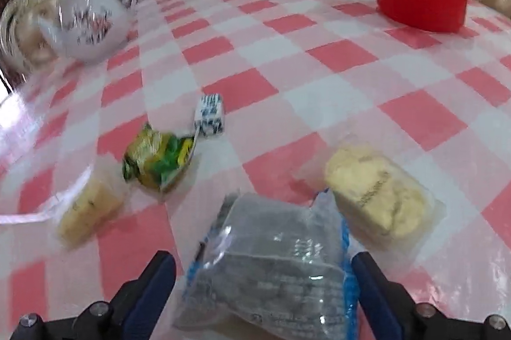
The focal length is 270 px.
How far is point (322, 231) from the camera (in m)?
0.100
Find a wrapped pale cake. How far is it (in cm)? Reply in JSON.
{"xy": [379, 195], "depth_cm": 13.0}
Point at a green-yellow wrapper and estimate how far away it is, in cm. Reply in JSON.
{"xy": [158, 156], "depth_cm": 16.5}
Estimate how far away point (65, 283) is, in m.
0.140
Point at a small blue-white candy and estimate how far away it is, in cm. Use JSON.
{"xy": [210, 115], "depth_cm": 19.0}
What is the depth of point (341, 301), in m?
0.091
